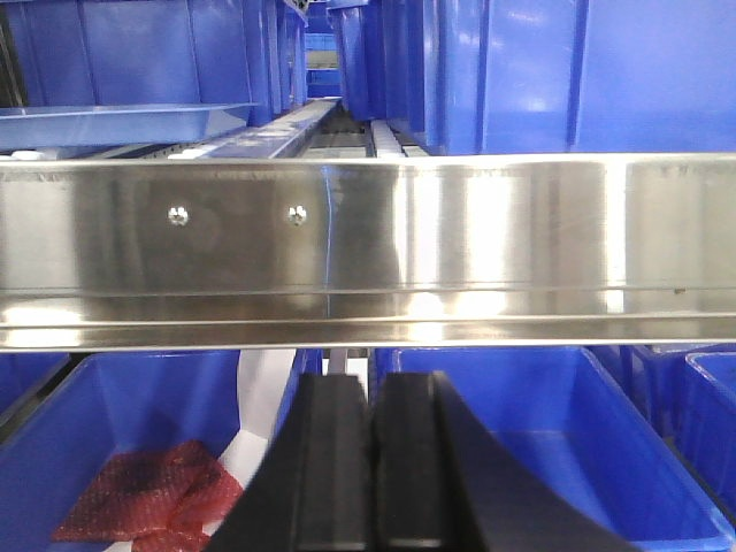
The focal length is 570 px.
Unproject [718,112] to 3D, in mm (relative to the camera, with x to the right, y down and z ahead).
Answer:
(218, -90, 356)

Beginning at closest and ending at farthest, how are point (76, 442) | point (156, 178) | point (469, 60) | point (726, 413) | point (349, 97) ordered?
point (156, 178)
point (469, 60)
point (726, 413)
point (76, 442)
point (349, 97)

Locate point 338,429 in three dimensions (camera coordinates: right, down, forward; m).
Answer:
(-0.005, 0.028, 0.094)

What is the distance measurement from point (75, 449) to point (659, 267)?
826mm

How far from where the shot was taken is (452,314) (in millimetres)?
290

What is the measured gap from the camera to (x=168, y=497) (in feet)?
2.704

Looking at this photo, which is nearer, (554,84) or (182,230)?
(182,230)

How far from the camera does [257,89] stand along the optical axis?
73.9 centimetres

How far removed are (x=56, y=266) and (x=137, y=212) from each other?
0.050 meters

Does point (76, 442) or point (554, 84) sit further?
point (76, 442)

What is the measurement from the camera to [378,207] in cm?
27.3

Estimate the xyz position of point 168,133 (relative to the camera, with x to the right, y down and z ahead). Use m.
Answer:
(-0.168, -0.105, 0.488)

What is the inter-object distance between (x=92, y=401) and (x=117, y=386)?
40 millimetres

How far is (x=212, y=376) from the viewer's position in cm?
92.0

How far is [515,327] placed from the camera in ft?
0.963

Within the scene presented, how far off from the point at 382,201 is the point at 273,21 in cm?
58.3

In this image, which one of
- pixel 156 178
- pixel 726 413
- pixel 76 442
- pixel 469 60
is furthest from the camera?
pixel 76 442

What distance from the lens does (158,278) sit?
0.281m

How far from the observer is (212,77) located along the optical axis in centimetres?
71.5

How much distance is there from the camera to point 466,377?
3.018ft

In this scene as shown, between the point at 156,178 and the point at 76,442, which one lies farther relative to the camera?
the point at 76,442

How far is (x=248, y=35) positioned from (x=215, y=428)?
0.607m

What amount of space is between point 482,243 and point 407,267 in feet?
0.126
